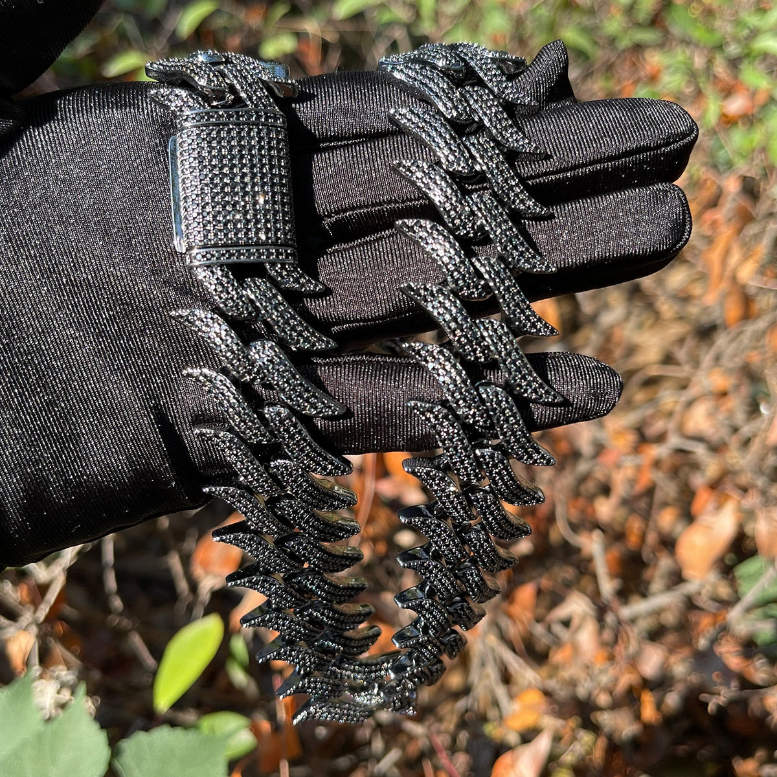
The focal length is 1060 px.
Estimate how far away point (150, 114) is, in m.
0.248
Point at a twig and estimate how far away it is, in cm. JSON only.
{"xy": [119, 606], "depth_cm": 39.0}
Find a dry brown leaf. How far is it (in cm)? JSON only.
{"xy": [707, 540], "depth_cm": 35.7}
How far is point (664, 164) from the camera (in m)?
0.251
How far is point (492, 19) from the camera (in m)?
0.461
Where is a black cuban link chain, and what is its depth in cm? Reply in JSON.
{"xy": [278, 435], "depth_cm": 24.3}
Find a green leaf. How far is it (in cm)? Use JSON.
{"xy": [186, 660], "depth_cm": 32.5}
